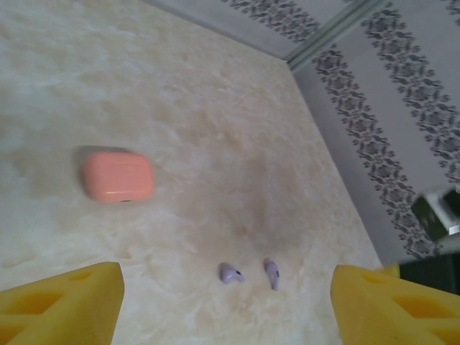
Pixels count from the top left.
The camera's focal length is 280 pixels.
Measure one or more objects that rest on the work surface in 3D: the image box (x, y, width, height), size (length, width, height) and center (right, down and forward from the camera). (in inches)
1. pink earbud case: [83, 152, 72, 51], [2.2, 1.7, 0.8], [-3.9, 0.3, 9.6] in

